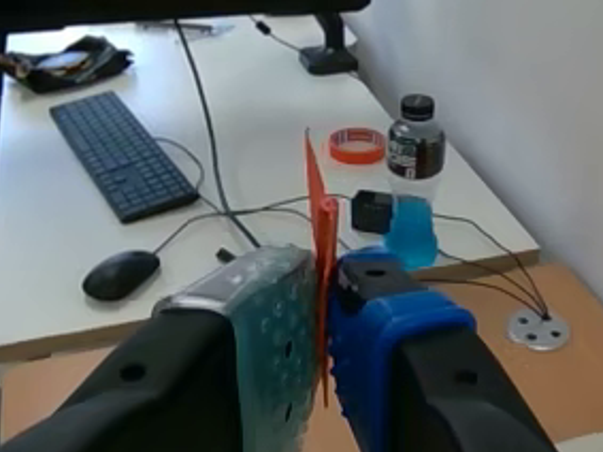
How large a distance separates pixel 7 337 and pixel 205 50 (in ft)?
2.885

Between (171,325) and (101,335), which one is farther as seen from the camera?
(101,335)

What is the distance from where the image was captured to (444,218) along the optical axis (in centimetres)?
115.3

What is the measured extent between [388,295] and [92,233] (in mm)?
1086

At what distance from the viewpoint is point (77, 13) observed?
1325mm

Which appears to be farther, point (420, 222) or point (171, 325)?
point (420, 222)

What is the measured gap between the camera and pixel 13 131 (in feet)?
4.658

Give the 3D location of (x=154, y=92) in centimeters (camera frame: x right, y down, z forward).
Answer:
(-25.7, -23.6, 154.0)

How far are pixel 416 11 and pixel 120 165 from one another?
1.860 feet

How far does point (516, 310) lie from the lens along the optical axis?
3.259 feet

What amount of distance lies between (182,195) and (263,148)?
193 millimetres

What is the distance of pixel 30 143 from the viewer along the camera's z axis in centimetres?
138.0

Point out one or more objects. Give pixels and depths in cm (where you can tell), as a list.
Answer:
- bottle [414,182]: 100.2 cm
- keyboard [126,152]: 131.9 cm
- thin orange handle [322,235]

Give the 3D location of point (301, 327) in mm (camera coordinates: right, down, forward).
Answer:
(0, 15, 125)

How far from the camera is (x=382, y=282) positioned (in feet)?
0.375

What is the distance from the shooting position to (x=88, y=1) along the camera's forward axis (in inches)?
51.90

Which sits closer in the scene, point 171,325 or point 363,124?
point 171,325

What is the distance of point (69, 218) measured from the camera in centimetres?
118.6
